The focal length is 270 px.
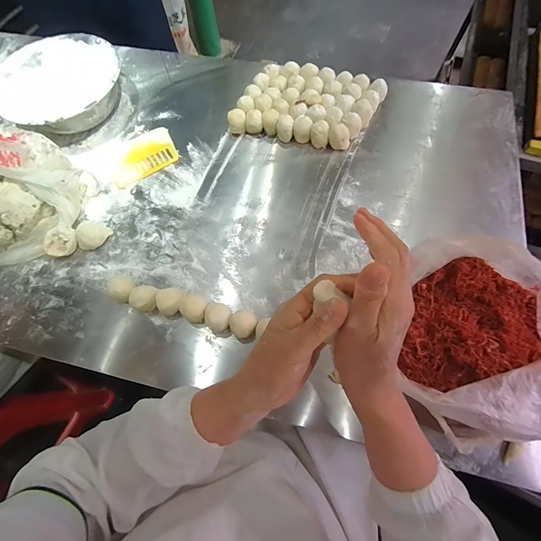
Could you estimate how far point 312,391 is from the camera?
0.501m

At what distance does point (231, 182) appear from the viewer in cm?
58.6

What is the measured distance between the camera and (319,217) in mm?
545

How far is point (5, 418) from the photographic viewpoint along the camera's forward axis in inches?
33.36

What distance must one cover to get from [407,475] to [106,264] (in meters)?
0.559

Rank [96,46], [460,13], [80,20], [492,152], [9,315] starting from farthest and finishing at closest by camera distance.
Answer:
[460,13] > [80,20] > [96,46] > [492,152] > [9,315]

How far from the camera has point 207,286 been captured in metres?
0.505

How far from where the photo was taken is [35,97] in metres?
0.687

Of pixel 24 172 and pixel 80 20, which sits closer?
pixel 24 172

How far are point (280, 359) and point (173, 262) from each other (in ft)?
1.200

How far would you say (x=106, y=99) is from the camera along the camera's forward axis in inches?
24.19

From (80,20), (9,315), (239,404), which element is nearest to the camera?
(239,404)

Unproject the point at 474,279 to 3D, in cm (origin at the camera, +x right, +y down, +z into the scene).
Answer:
(30.1, 1.3, 40.0)

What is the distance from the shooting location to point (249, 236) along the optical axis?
1.764 feet

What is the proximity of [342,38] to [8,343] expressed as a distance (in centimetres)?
264.4

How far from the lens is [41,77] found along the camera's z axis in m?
0.681

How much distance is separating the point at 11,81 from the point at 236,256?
2.235ft

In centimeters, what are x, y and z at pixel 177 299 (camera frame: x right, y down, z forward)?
(-15.7, 4.9, 46.0)

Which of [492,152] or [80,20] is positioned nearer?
[492,152]

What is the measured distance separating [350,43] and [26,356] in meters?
2.643

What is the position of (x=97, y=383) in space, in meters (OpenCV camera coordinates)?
(-0.762, 0.497, 1.195)

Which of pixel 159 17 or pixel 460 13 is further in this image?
pixel 460 13

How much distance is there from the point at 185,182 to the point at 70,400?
0.962m
